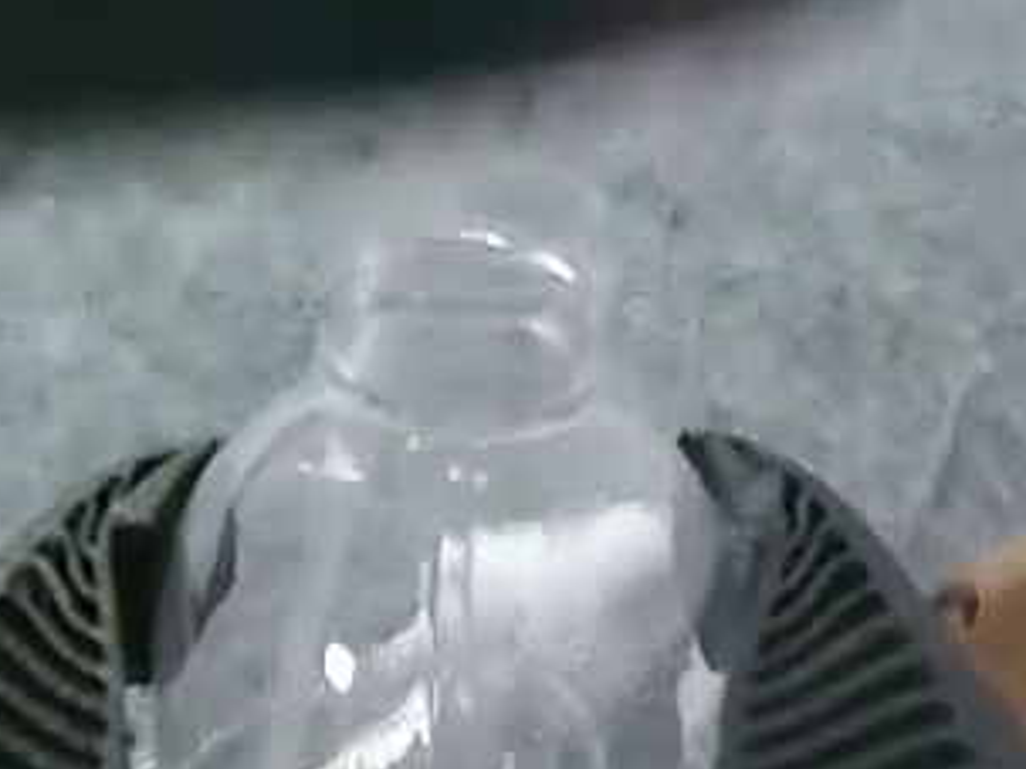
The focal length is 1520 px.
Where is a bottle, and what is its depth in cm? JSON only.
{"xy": [438, 689], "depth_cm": 12.0}
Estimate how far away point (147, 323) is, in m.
0.270
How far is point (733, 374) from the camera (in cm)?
28.2
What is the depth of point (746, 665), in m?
0.100
